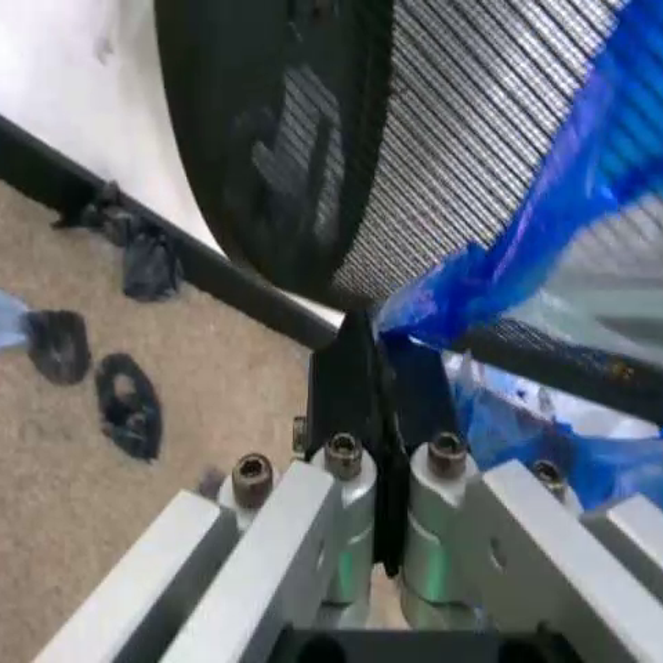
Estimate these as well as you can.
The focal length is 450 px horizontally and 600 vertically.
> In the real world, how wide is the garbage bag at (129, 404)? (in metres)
0.057 metres
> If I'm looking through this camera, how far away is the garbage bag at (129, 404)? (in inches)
17.0 inches
